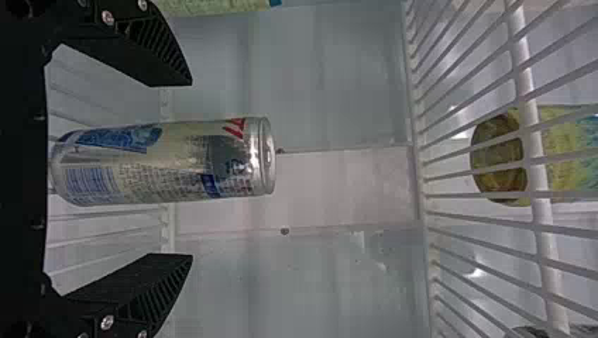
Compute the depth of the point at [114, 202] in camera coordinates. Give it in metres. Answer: 0.194 metres.
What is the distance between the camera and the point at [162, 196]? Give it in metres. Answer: 0.191 metres.
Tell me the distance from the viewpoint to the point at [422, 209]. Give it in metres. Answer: 0.319 metres.
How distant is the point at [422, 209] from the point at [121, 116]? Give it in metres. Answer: 0.320 metres.
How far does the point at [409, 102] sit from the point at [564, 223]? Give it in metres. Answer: 0.224 metres.
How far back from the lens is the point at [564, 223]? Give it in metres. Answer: 0.343 metres.
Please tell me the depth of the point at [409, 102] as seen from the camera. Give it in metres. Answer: 0.339 metres.
